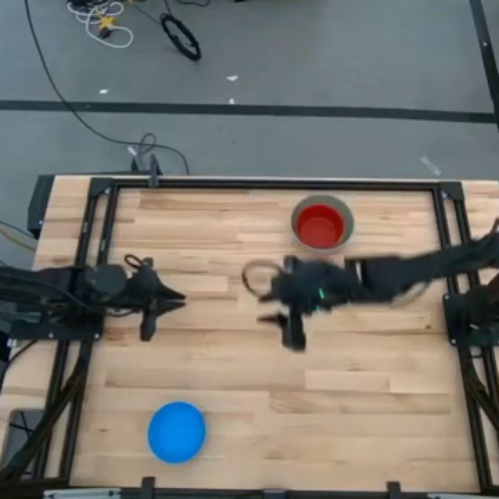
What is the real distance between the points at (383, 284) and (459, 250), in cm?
12.6
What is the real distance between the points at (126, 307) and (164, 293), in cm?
8.9
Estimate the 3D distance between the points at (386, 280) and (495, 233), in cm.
17.6
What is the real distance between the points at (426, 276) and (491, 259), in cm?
9.6
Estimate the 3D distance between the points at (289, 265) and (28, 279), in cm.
49.0
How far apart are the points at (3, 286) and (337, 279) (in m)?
0.603
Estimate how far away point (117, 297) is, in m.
0.887
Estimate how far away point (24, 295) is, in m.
0.879
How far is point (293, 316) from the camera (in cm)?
80.4
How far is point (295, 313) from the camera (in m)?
0.811
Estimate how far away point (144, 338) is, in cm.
89.1
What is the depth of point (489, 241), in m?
0.661
